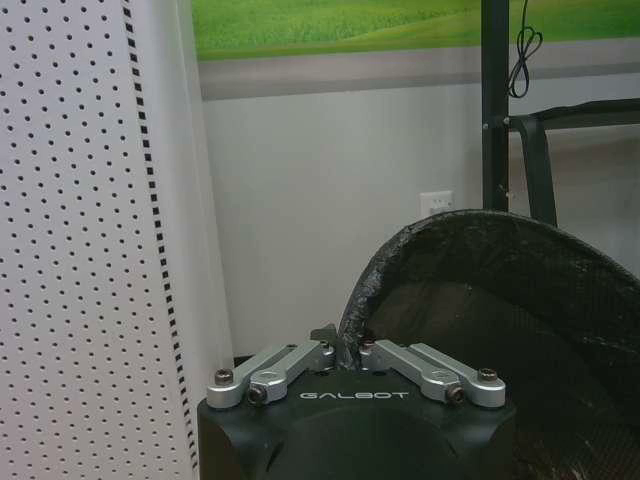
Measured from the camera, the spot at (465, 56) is 36.6in away.
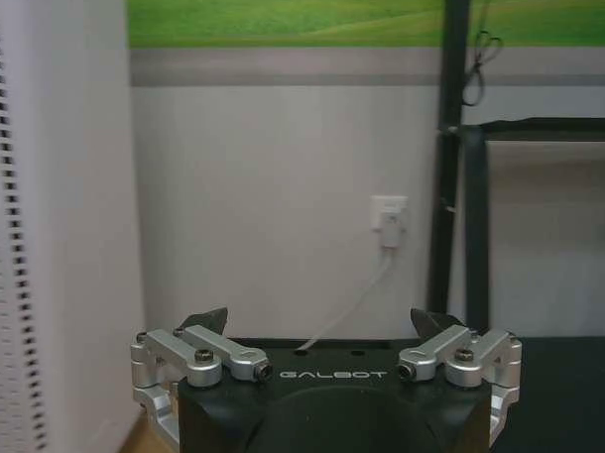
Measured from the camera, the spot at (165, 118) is 35.3in away.
